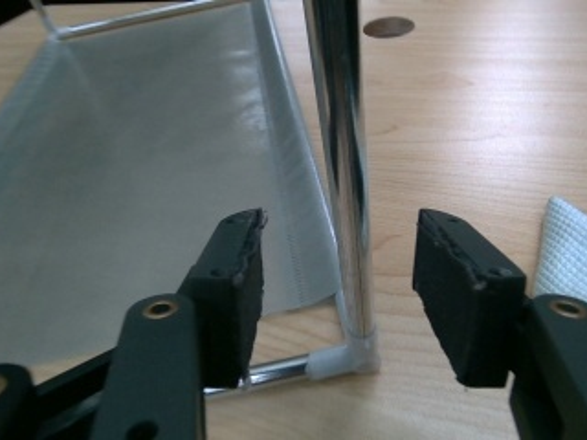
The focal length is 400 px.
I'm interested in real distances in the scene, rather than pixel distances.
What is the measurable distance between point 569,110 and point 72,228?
328 millimetres

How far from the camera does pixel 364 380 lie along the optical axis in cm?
16.0

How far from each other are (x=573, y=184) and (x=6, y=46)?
2.052 ft

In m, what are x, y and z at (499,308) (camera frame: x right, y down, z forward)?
(0.037, 0.016, 0.069)

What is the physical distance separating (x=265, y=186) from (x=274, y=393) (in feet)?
0.416

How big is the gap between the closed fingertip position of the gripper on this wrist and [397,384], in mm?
79

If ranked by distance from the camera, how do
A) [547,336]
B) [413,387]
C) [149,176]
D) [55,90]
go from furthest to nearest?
[55,90] → [149,176] → [413,387] → [547,336]

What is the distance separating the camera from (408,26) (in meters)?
0.376

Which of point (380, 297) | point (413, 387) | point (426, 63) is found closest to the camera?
point (413, 387)

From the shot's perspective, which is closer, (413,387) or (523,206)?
(413,387)

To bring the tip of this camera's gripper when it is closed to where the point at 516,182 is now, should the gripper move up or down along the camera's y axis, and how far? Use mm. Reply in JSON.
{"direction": "up", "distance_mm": 28}

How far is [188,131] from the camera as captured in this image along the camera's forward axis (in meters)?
0.308

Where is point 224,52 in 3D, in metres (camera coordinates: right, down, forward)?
(-0.068, -0.166, 0.396)

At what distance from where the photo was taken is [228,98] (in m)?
0.333

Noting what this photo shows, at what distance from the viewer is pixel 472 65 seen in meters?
0.310

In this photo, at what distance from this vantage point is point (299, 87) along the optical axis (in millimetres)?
328

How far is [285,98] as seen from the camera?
0.319 m

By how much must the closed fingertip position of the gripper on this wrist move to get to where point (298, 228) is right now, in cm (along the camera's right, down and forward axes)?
(-1.0, -0.2, 10.9)

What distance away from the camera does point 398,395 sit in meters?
0.154

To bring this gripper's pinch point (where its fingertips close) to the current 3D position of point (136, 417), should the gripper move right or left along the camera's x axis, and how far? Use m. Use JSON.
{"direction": "left", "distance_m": 0.032}

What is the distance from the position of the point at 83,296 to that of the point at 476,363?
202 millimetres

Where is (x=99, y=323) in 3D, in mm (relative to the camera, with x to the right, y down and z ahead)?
(-96, 51, 200)

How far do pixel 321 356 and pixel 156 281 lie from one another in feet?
0.330

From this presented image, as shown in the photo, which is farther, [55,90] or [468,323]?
[55,90]

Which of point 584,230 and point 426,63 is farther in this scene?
point 426,63

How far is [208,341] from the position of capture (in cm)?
7.4

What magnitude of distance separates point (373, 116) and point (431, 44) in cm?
11.8
